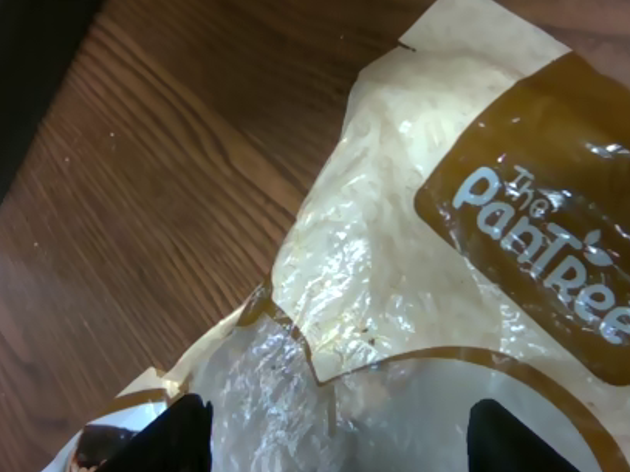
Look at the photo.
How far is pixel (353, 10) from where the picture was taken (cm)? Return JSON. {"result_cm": 18}
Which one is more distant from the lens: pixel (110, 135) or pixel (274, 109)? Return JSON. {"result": "pixel (110, 135)"}
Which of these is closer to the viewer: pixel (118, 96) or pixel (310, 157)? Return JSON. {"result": "pixel (310, 157)"}
